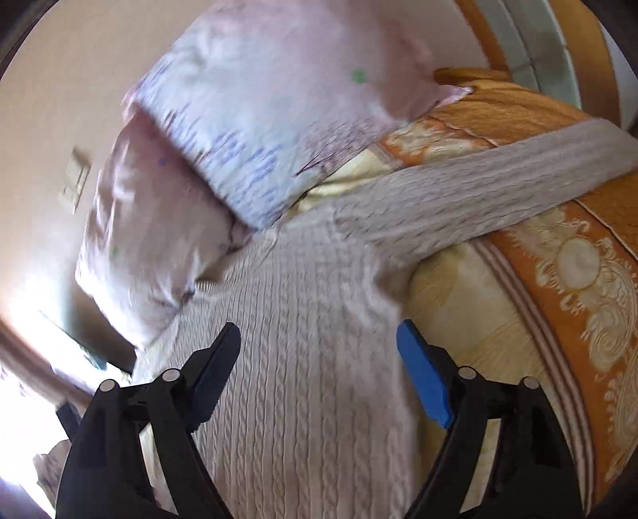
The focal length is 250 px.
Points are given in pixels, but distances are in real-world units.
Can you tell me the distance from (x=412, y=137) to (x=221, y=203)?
1.168 feet

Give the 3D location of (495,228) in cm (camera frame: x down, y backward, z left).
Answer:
(-2.5, -16.4, -14.6)

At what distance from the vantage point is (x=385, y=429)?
0.417 feet

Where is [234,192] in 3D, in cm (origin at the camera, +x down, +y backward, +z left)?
(-11.4, -39.1, 14.4)

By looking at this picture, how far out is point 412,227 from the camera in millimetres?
221

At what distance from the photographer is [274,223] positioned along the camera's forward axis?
1.339 ft

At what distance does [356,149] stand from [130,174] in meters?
0.404

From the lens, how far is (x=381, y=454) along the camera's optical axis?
0.385 feet

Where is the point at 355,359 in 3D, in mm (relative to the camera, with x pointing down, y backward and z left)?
(76, -175, -28)

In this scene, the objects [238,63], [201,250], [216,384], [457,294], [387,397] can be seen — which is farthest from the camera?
[201,250]

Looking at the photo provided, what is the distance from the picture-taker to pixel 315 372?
7.58 inches

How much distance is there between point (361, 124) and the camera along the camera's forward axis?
305 mm

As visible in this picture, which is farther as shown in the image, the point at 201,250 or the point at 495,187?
the point at 201,250

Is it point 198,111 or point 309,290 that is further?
point 198,111

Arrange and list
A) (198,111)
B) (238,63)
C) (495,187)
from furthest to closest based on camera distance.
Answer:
(198,111) → (238,63) → (495,187)

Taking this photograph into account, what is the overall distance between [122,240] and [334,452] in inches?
19.29

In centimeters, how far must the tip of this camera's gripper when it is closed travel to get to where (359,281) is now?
9.6

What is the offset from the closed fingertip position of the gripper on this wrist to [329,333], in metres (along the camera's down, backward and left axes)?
(0.028, -0.080, -0.009)

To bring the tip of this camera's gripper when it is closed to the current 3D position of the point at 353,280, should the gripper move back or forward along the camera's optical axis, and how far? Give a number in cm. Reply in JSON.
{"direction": "forward", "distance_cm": 9.4}

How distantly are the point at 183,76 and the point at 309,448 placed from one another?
484 mm

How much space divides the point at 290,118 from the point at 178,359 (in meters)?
0.446

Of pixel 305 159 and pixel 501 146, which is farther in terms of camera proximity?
pixel 305 159

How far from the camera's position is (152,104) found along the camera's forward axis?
11.54 inches

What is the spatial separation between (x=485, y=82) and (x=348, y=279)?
425 millimetres

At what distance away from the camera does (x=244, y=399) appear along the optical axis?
22.2 centimetres

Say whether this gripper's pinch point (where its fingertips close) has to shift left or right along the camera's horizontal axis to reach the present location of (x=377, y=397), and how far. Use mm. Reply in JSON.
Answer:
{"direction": "right", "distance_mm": 39}

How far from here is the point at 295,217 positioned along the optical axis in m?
0.378
